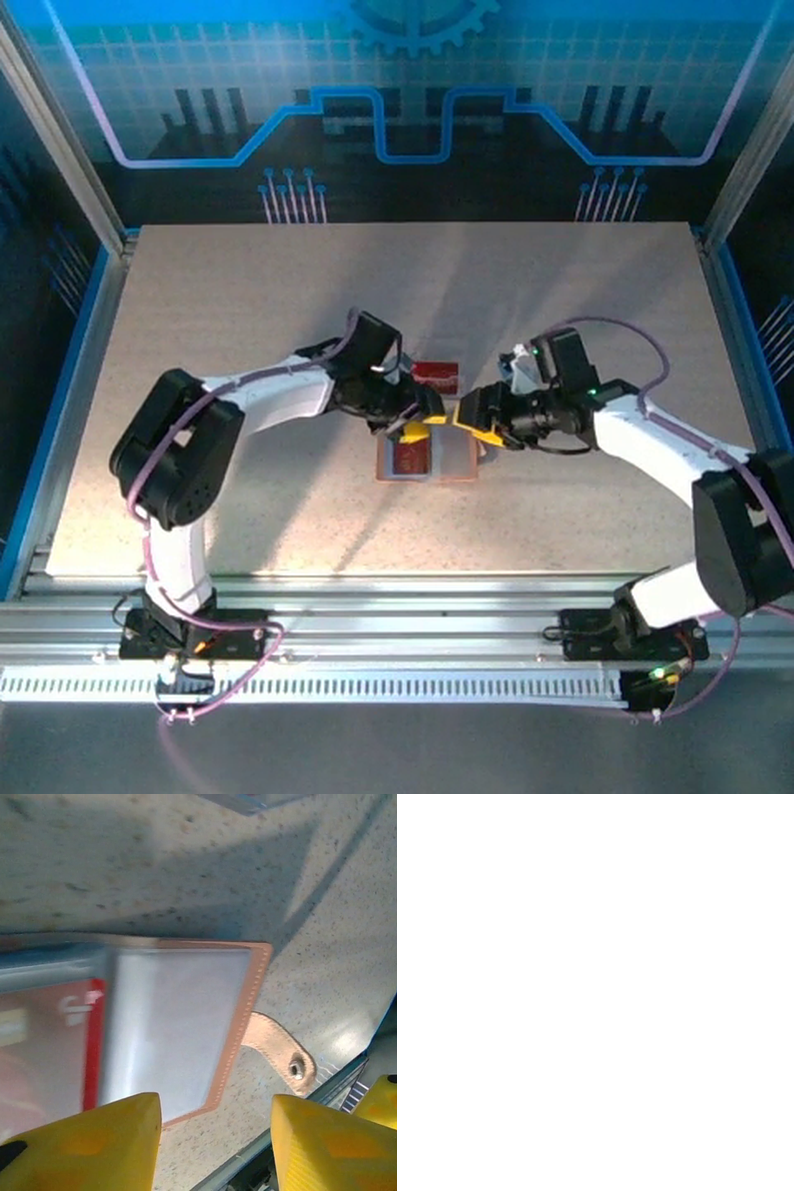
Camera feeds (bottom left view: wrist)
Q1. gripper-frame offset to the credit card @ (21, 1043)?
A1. 54 millimeters left; 19 millimeters up; 5 millimeters forward

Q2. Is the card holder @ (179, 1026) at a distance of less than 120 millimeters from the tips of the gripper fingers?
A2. Yes

